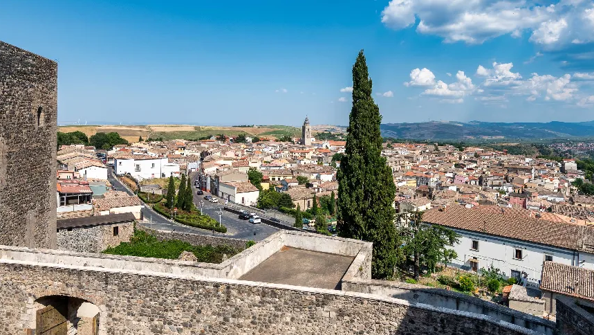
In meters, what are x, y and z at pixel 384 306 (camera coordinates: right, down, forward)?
(1.74, 2.74, 9.17)

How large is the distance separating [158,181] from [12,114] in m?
70.5

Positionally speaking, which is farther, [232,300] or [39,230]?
[39,230]

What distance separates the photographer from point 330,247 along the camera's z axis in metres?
15.8

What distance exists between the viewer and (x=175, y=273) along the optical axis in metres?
10.9

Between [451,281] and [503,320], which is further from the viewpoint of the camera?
[451,281]

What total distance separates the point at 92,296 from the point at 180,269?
193 centimetres

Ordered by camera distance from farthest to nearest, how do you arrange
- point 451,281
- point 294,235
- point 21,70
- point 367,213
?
point 451,281 > point 367,213 > point 294,235 > point 21,70

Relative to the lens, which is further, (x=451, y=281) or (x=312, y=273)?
(x=451, y=281)

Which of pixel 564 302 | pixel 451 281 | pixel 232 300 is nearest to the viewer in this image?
pixel 564 302

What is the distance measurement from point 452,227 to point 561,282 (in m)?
12.7

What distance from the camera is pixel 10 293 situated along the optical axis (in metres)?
11.4

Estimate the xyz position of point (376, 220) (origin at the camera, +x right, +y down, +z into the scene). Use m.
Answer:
(3.70, 2.46, 21.63)

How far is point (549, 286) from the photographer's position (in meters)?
22.7

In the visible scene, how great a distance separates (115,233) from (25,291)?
17.1 m

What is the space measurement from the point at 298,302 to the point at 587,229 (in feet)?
98.5

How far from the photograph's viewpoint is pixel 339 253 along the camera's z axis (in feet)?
51.0

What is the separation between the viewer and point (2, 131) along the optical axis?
40.4 ft

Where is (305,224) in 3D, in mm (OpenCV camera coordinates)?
(1032, 6691, 55212)

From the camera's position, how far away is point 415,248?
28784 millimetres

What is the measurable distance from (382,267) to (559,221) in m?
23.1

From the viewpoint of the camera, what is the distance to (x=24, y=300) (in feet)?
37.2

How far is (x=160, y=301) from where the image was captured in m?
10.6
